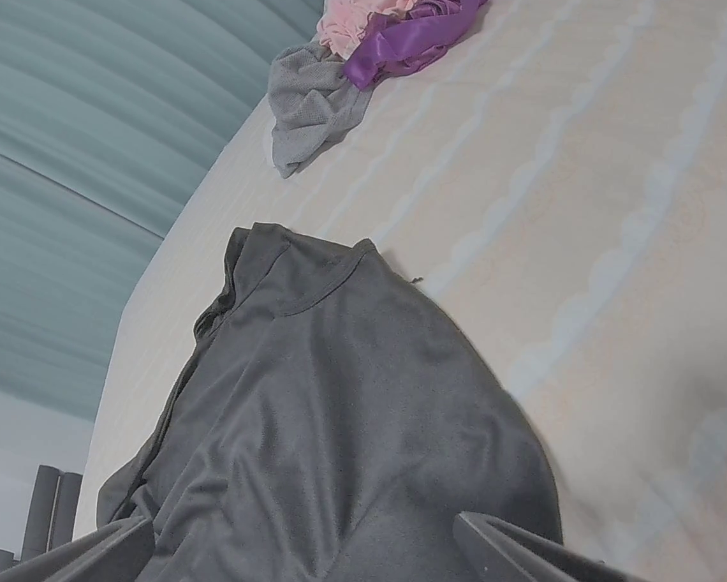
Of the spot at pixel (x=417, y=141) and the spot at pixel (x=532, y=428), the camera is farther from the spot at pixel (x=417, y=141).
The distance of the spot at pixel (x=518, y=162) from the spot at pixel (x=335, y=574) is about 26 centimeters.
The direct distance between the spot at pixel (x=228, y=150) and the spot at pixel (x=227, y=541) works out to 120 centimeters.
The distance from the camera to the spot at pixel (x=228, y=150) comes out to 109 centimeters.
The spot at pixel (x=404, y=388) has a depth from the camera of 17 centimeters.
